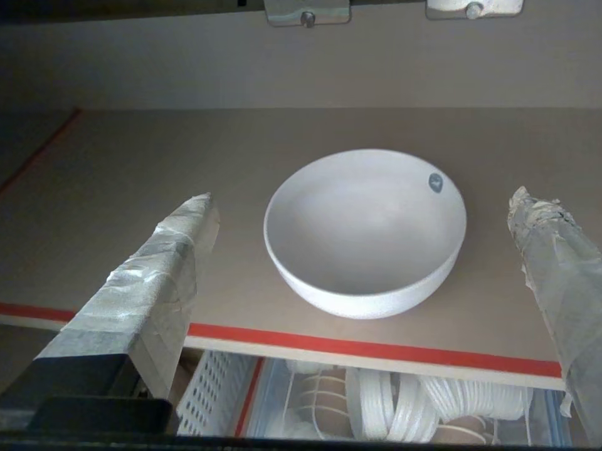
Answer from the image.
(1) Please report the distance between the lens and the spot at pixel (549, 129). Give it in millimeters.
Solution: 353 mm
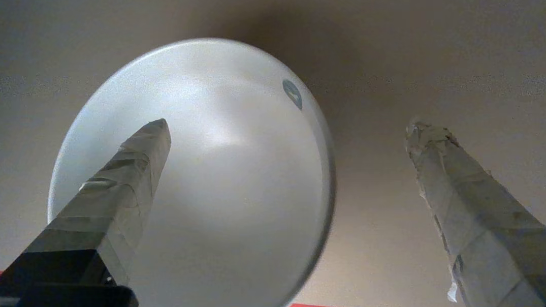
(2) Please report the distance between the lens and the spot at pixel (57, 30). Give it in millimeters.
Solution: 241 mm
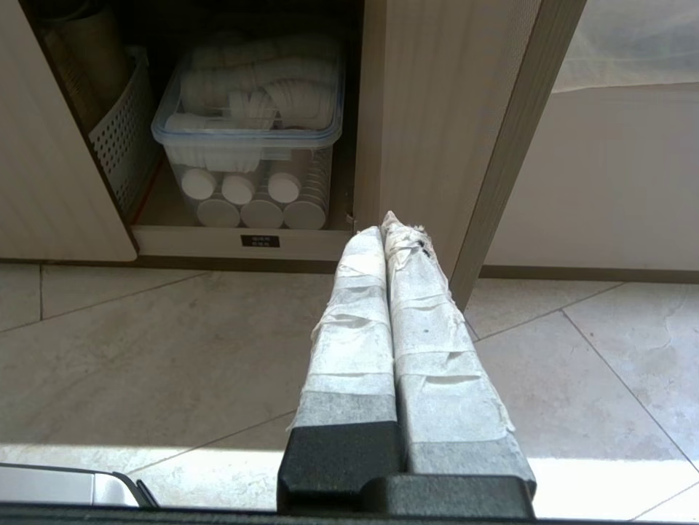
(3) Please report the distance between the lens and the spot at pixel (46, 393). Give it in millimeters.
Solution: 761 mm
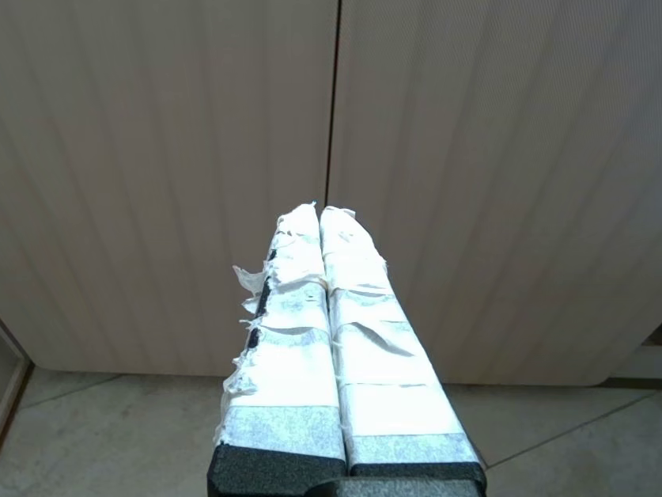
(4) Please report the distance between the lens and the spot at pixel (464, 328). Give it in millimeters.
Solution: 677 mm
